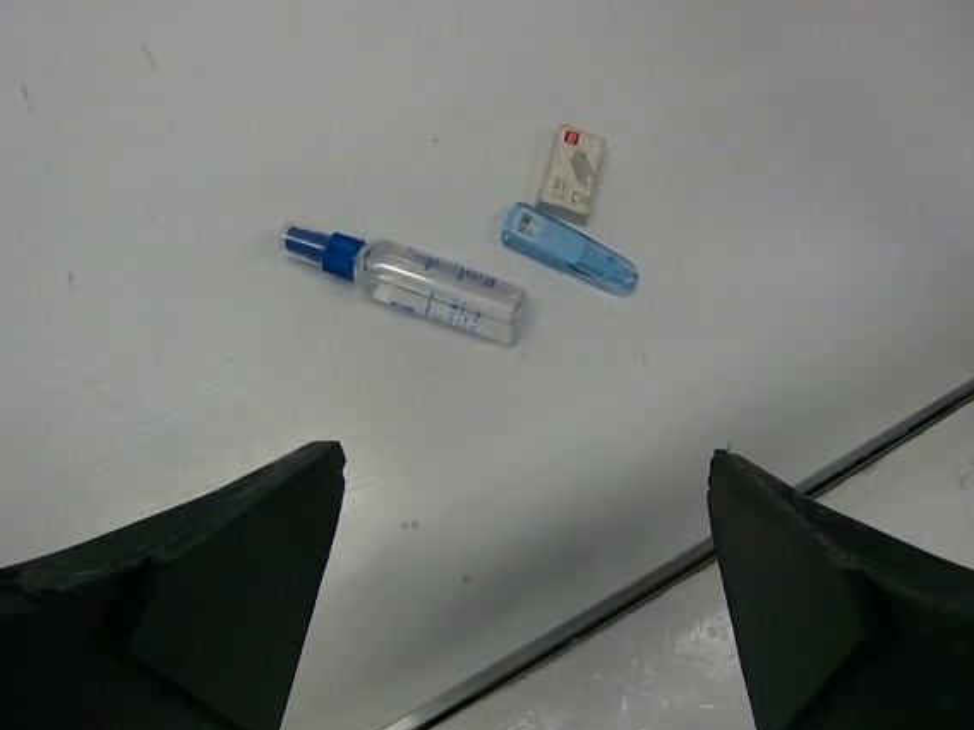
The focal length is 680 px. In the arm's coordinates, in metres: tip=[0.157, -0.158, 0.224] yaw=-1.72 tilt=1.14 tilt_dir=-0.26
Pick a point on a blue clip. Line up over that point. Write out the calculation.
Blue clip: pixel (539, 235)
Where the gripper would land: (437, 514)
Gap right in the picture ≈ 0.048 m
Gap up in the picture ≈ 0.156 m
Picture right, in the arm's axes = (cos(yaw), sin(yaw)) = (cos(-1.72), sin(-1.72)) = (-0.149, -0.989)
Picture up, in the arm's axes = (-sin(yaw), cos(yaw)) = (0.989, -0.149)
Move = gap right × picture right + gap up × picture up = 0.048 × (-0.149, -0.989) + 0.156 × (0.989, -0.149) = (0.147, -0.071) m
Goal = tip + move = (0.157, -0.158) + (0.147, -0.071) = (0.304, -0.229) m
Distance to move = √(0.147² + (-0.071)²) = 0.163 m
Lined up before the move (within 0.02 m)? 0.163 ≥ 0.02, so no
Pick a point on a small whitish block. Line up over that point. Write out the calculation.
Small whitish block: pixel (566, 192)
Where the gripper would land: (437, 514)
Gap right in the picture ≈ 0.063 m
Gap up in the picture ≈ 0.183 m
Picture right, in the arm's axes = (cos(yaw), sin(yaw)) = (cos(-1.72), sin(-1.72)) = (-0.149, -0.989)
Picture up, in the arm's axes = (-sin(yaw), cos(yaw)) = (0.989, -0.149)
Move = gap right × picture right + gap up × picture up = 0.063 × (-0.149, -0.989) + 0.183 × (0.989, -0.149) = (0.172, -0.090) m
Goal = tip + move = (0.157, -0.158) + (0.172, -0.090) = (0.329, -0.248) m
Distance to move = √(0.172² + (-0.090)²) = 0.194 m
Lined up before the move (within 0.02 m)? 0.194 ≥ 0.02, so no
